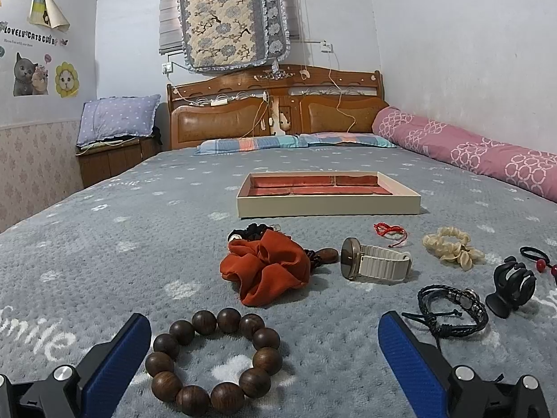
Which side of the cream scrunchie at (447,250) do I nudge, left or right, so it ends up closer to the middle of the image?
right
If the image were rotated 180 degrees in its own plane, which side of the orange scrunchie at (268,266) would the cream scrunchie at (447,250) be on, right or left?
left
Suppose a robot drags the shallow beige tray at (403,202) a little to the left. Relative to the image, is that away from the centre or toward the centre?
toward the centre
